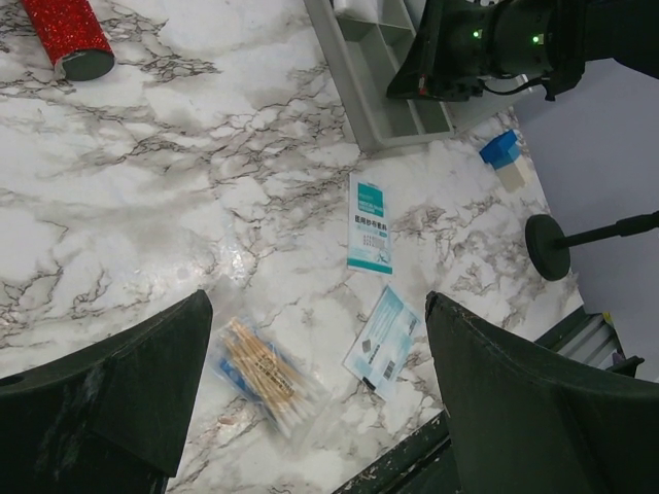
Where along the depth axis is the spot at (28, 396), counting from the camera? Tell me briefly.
Approximately 62 millimeters.
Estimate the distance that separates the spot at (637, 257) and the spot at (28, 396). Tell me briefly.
Around 818 millimeters.
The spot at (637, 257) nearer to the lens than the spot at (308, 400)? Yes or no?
No.
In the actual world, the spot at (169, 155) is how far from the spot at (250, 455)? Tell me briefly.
Close to 236 millimeters.
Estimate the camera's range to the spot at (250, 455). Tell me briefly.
Maybe 296 millimeters.
